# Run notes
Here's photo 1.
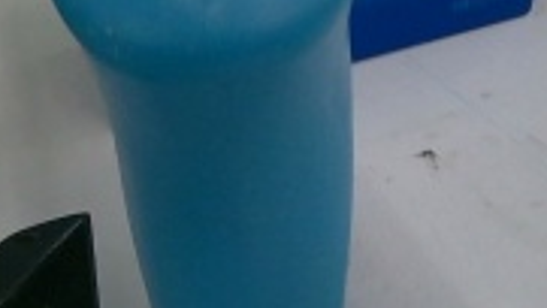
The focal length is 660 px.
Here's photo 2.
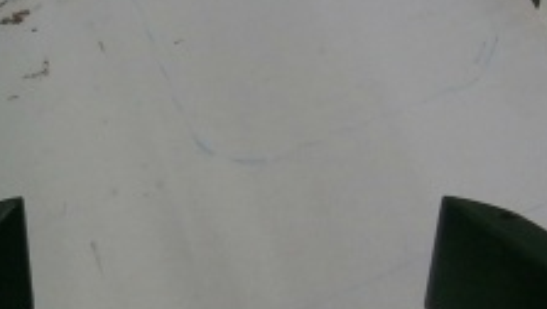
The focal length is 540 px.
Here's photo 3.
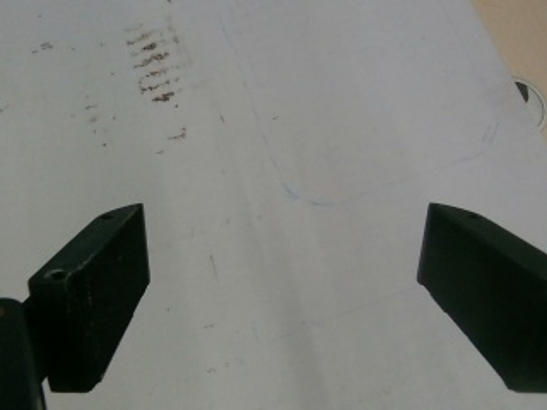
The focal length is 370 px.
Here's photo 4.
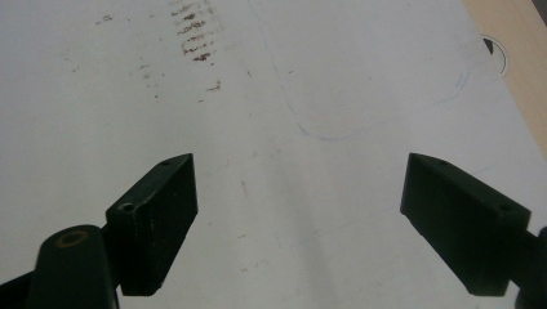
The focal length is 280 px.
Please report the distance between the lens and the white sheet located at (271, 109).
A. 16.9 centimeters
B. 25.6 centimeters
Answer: B
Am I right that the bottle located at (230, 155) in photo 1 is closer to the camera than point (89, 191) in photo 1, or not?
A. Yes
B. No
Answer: A
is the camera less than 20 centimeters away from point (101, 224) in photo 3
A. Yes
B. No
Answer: A
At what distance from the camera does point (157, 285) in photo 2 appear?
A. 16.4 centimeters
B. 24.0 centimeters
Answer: B
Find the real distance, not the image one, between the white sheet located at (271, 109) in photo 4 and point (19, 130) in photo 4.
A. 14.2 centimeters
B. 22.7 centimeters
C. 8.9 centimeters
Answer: B
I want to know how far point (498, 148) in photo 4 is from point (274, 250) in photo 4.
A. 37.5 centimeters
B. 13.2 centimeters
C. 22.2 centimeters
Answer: C
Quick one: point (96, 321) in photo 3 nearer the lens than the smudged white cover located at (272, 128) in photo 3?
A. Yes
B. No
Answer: A
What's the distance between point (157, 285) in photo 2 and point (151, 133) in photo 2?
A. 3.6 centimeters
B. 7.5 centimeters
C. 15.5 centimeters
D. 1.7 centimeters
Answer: B
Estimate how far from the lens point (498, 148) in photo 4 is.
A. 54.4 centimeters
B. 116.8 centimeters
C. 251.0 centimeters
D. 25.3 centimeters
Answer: D
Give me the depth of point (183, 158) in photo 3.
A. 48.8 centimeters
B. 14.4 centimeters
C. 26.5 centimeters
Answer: C
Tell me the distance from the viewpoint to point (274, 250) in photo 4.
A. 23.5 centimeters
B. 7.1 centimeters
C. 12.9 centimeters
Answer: A
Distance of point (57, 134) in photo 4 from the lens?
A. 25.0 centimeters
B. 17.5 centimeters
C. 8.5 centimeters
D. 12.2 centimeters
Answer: A
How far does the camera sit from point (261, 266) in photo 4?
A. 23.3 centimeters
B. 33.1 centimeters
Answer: A
